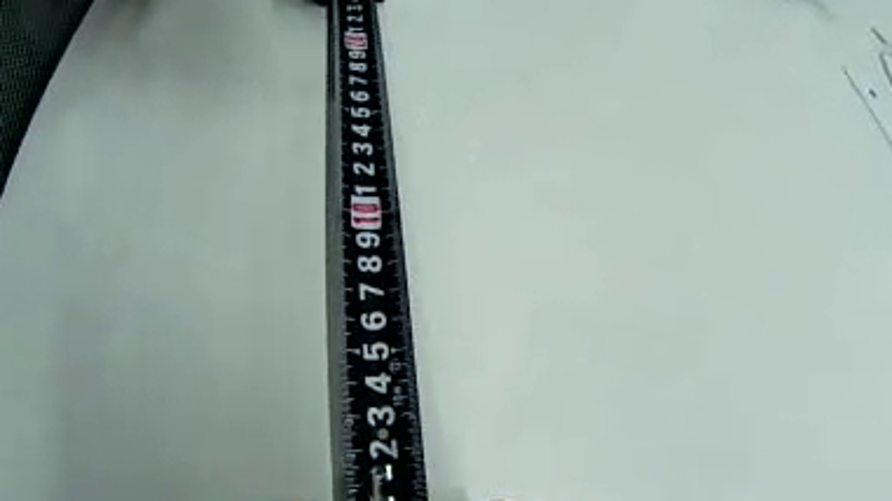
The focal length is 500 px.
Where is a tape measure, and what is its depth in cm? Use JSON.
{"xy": [373, 373], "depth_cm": 14.4}
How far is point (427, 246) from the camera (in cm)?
17.9
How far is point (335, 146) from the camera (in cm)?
18.8
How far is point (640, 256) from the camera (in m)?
0.177
